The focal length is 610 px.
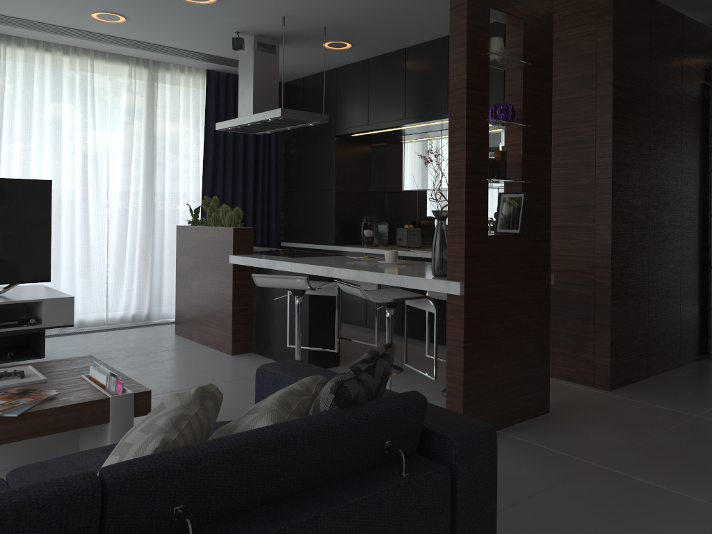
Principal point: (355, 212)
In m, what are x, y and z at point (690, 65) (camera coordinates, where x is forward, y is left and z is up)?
(4.52, -2.46, 1.08)

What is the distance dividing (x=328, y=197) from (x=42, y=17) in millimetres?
2939

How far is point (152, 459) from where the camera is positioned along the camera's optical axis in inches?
45.5

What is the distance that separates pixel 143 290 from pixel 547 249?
4094 millimetres

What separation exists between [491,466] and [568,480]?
1060 millimetres

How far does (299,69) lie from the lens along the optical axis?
629cm

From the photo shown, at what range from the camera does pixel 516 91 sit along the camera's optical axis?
10.6 feet

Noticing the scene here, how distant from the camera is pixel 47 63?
546 cm

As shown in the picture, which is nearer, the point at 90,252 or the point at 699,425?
the point at 699,425

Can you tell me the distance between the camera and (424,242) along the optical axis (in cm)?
613

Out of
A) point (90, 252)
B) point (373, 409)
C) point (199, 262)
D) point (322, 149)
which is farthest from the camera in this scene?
point (322, 149)

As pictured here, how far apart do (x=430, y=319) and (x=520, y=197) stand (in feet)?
7.19

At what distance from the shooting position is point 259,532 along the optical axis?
1213 mm

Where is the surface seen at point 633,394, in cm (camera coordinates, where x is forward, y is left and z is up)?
(372, -168, -111)

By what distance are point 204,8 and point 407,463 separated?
3775mm

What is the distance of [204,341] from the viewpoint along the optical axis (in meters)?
4.98

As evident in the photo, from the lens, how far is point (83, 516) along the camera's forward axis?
3.48 feet

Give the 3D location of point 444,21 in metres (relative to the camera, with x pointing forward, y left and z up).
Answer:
(4.67, -0.67, 1.45)

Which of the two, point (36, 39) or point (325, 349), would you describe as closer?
point (325, 349)

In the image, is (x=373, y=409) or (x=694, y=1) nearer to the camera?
(x=373, y=409)

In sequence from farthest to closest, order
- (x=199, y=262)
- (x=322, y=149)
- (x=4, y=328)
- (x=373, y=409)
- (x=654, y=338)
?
(x=322, y=149) → (x=199, y=262) → (x=654, y=338) → (x=4, y=328) → (x=373, y=409)

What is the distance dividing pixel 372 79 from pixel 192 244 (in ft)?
7.28

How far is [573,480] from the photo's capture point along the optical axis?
2495mm
